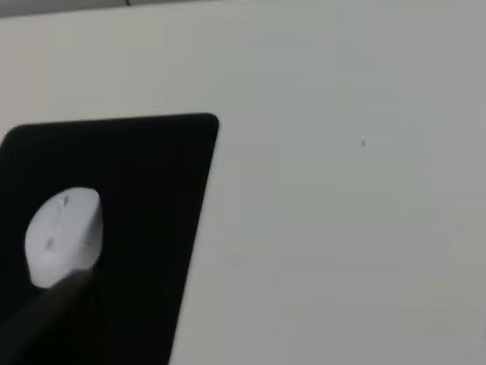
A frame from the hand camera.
### right of the claw: the mouse at pixel 65,234?
A: No
B: Yes
A

### How far must the end effector move forward until its tips are level with the mouse at pixel 65,234?
A: 18.1 in
B: 11.5 in
C: 4.7 in
D: 7.3 in
B

